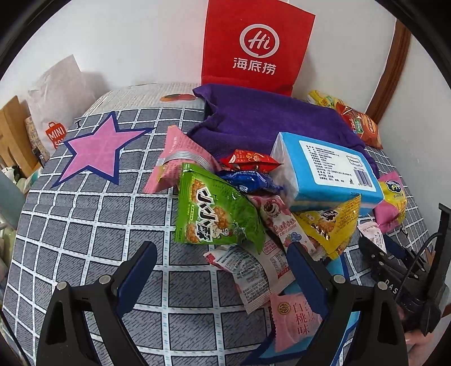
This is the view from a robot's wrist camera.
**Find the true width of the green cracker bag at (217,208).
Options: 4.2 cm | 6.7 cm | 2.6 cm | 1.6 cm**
6.7 cm

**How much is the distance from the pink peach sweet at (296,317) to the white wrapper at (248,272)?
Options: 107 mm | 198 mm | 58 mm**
58 mm

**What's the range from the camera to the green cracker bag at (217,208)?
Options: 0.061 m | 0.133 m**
0.133 m

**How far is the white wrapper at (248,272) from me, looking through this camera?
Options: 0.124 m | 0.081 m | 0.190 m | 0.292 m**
0.124 m

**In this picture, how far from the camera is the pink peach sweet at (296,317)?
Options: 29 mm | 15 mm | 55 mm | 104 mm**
104 mm

